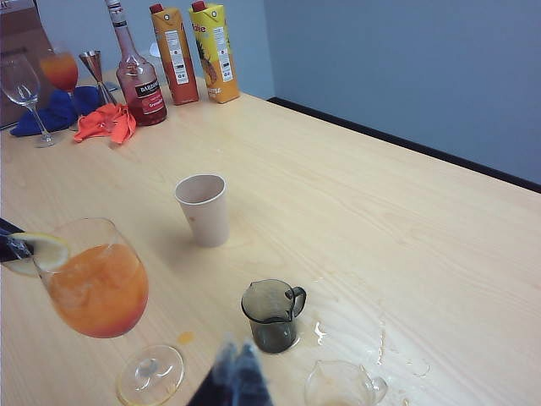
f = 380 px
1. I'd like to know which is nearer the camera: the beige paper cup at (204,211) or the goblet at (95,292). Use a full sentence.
Between the goblet at (95,292) and the beige paper cup at (204,211), the nearer to the camera turns out to be the goblet.
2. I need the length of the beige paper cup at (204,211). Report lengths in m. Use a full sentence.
Along its longest axis, the beige paper cup at (204,211) measures 0.108 meters.
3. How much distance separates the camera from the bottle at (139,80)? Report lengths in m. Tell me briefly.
The depth of the bottle at (139,80) is 0.919 meters.
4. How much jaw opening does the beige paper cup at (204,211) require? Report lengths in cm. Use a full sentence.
The estimated width of the beige paper cup at (204,211) is 6.1 centimeters.
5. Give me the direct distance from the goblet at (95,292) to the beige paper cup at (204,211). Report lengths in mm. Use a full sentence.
The actual distance between the goblet at (95,292) and the beige paper cup at (204,211) is close to 231 millimeters.
